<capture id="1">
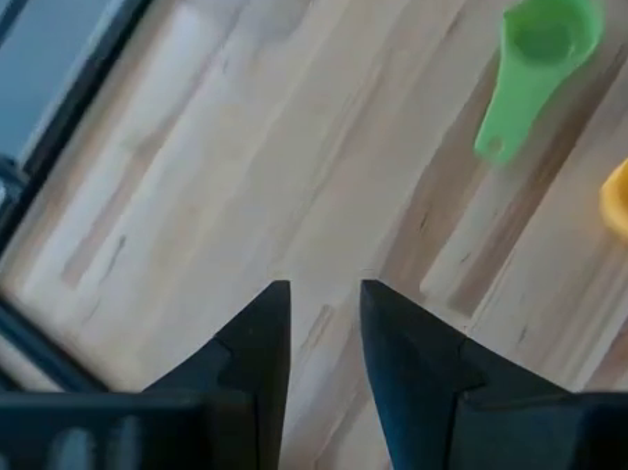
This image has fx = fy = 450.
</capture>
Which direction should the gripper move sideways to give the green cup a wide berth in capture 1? left
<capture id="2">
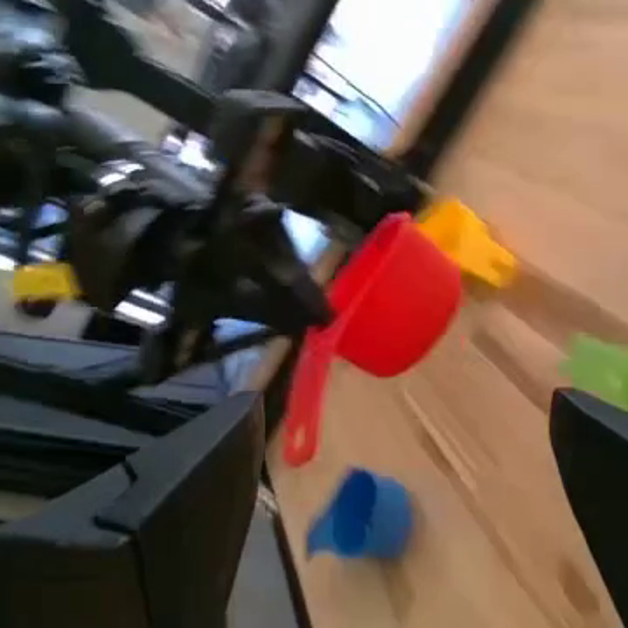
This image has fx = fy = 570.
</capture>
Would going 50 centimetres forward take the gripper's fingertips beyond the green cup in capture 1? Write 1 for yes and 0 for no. 1
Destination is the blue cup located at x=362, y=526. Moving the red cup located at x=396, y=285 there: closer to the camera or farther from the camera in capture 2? farther
